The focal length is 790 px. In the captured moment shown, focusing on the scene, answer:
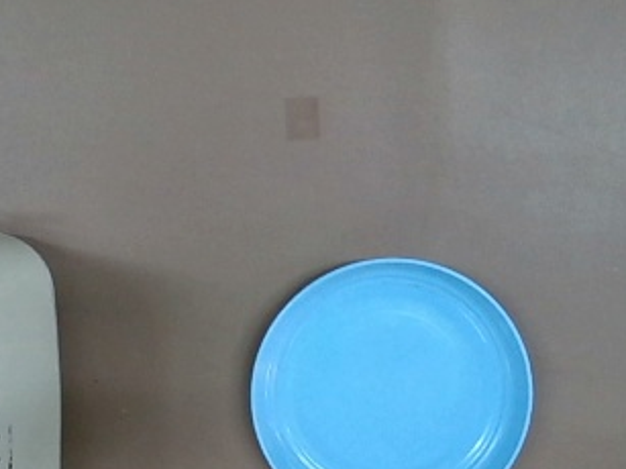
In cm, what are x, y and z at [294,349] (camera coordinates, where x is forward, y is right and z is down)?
(56.9, -1.4, 8.4)

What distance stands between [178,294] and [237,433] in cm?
11.3

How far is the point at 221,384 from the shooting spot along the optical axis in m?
0.576

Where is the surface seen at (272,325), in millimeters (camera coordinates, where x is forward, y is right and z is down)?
(576, -31, 67)

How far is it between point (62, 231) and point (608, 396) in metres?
0.418

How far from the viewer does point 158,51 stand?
56.4 centimetres

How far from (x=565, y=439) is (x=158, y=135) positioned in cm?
37.2

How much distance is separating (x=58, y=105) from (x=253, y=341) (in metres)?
0.221

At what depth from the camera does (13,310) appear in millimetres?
466

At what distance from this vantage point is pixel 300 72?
0.569 metres

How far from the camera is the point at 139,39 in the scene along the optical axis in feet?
1.848

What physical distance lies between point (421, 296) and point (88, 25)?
30.4cm

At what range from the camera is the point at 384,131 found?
22.56 inches

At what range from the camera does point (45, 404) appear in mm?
521

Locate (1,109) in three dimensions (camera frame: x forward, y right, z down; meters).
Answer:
(0.562, -0.225, -0.090)

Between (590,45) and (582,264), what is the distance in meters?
0.152

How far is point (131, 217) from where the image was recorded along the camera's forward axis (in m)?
0.569

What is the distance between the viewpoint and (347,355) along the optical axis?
573 millimetres
